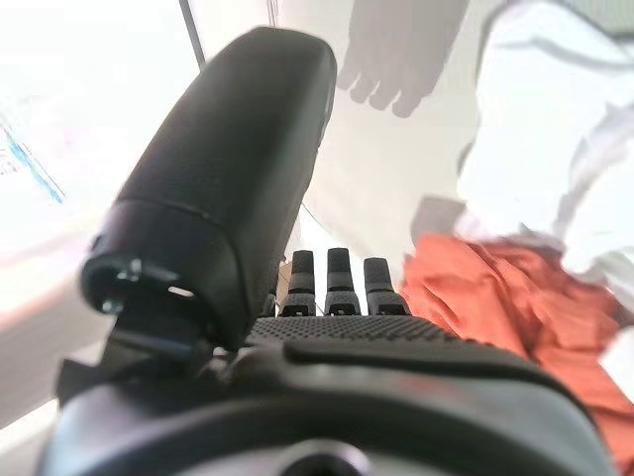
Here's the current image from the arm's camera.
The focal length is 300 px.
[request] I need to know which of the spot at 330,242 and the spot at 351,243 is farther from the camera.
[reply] The spot at 330,242 is more distant.
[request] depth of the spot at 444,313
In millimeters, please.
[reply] Roughly 306 mm from the viewpoint.
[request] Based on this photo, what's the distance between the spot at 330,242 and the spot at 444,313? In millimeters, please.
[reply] Around 447 mm, point to point.
